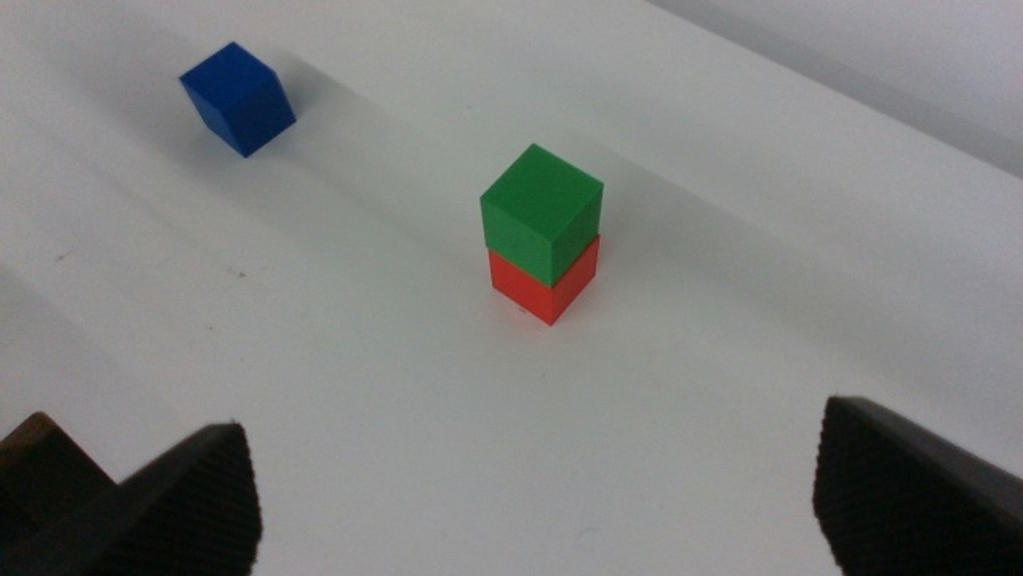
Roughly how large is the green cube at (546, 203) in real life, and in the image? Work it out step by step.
Real size ≈ 6.6 cm
Opposite edges: (510, 260), (571, 166)
Size in the image = √((571 − 510)² + (260 − 166)²) = 112 px
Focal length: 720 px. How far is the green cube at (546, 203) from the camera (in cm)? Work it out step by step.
Distance = focal length × real size ÷ size in the image = 720 × 6.6 ÷ 112 = 42.4 cm
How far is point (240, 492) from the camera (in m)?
0.11
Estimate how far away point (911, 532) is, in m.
0.10
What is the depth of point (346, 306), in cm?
47.5
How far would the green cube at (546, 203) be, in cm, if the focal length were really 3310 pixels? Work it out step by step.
Distance = focal length × real size ÷ size in the image = 3310 × 6.6 ÷ 112 = 195.1 cm
